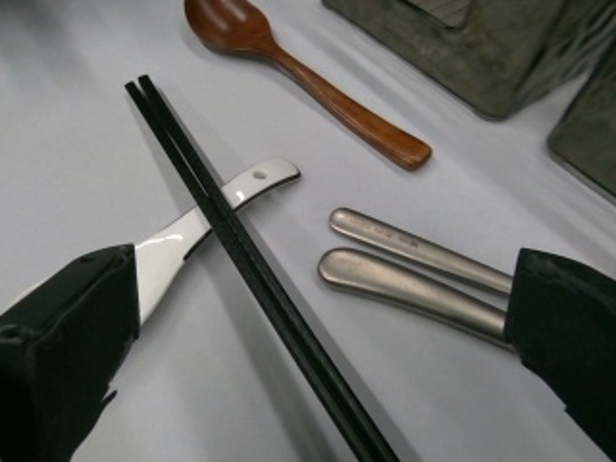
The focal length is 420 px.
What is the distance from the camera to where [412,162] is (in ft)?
0.63

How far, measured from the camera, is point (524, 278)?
0.296ft

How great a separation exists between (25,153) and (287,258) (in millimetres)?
152

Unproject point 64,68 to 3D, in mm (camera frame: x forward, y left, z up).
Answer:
(244, 149, 99)

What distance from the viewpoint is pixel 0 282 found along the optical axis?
0.546ft

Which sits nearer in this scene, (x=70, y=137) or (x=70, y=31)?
(x=70, y=137)

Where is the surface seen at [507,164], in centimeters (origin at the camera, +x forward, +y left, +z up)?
(19.7, -9.1, 3.0)

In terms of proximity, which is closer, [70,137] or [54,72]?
[70,137]

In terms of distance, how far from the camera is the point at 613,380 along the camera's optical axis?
0.07m

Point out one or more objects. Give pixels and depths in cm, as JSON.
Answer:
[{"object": "black chopsticks", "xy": [237, 239], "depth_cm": 16.6}, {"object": "white ceramic spoon", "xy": [260, 181], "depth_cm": 17.8}]

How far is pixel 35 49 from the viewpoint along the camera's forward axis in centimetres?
25.5

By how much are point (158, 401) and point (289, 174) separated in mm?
106

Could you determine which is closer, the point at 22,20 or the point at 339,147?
the point at 339,147

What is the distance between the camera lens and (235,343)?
6.01 inches

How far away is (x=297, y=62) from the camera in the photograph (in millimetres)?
226

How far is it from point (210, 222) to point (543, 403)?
0.13 m

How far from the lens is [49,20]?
27.2 centimetres

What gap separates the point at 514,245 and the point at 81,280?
0.16 meters
